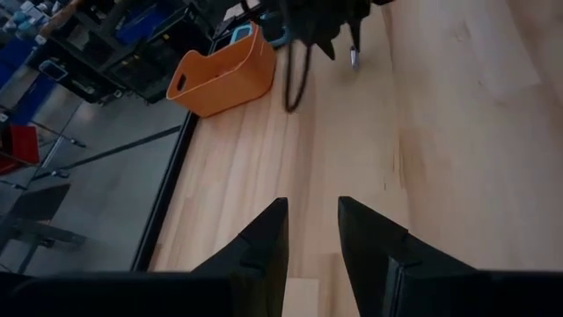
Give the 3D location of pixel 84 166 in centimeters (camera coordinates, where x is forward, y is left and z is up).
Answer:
(305.4, 215.8, -6.1)

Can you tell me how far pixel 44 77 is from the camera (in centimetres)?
357.5

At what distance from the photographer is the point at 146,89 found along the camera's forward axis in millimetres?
2829

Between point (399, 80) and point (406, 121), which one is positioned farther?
point (399, 80)

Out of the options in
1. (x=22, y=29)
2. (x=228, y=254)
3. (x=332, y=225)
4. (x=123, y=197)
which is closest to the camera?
(x=228, y=254)

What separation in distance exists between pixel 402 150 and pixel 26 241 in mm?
2975

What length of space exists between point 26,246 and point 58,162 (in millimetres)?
1543

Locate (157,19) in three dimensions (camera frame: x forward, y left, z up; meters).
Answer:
(2.675, 1.189, 1.338)

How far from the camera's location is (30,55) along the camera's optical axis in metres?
3.089

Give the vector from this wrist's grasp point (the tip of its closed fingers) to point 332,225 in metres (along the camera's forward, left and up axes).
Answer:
(0.205, -0.044, -0.052)

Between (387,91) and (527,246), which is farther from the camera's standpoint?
(387,91)

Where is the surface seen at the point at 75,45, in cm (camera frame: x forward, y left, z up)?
(300.0, 221.8, 123.4)

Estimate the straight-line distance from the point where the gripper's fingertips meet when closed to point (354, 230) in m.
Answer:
0.028

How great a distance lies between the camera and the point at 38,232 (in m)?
2.137

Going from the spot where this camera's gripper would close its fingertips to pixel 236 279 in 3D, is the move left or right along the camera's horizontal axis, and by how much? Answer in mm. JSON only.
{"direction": "left", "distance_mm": 17}

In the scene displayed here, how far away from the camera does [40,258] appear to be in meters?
2.523

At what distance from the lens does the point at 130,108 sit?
125.17 inches

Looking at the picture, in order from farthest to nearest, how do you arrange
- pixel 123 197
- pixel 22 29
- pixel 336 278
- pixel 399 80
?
pixel 22 29
pixel 123 197
pixel 399 80
pixel 336 278

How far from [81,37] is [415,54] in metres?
3.711

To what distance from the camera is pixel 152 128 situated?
264.2 centimetres

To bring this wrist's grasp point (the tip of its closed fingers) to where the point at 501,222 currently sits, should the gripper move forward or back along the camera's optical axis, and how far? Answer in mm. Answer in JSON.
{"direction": "forward", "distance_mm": 125}

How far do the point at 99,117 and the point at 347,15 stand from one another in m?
4.069

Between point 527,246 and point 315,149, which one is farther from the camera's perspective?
point 315,149

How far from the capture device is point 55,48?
2988mm

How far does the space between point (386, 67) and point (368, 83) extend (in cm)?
3.3

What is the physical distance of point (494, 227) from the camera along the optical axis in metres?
0.235

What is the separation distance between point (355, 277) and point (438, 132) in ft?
0.884
